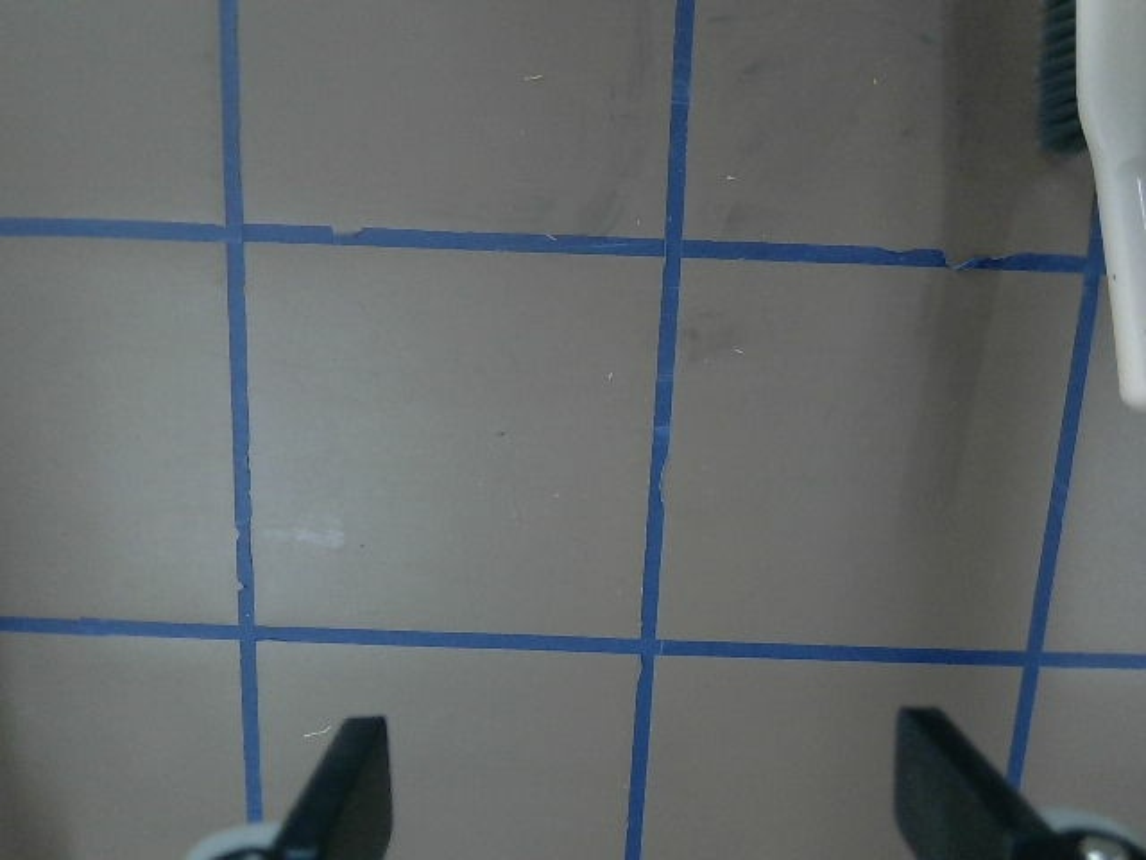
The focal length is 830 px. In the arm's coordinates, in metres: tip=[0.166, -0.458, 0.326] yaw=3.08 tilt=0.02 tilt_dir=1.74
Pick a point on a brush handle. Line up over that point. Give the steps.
Brush handle: at (1107, 144)
Spot straight below the gripper: (599, 464)
Error right in the image ≈ 0.251 m
Error up in the image ≈ 0.162 m
Image right, in the arm's axes = (cos(yaw), sin(yaw)) = (cos(3.08), sin(3.08)) = (-0.998, 0.062)
Image up, in the arm's axes = (-sin(yaw), cos(yaw)) = (-0.062, -0.998)
Move = error right * image right + error up * image up = 0.251 * (-0.998, 0.062) + 0.162 * (-0.062, -0.998) = (-0.261, -0.146) m
Target = tip + move = (0.166, -0.458) + (-0.261, -0.146) = (-0.095, -0.604) m
Length of the move = sqrt((-0.261)^2 + (-0.146)^2) = 0.299 m
Lined up before moving (within 0.02 m)? 0.299 >= 0.02, so no
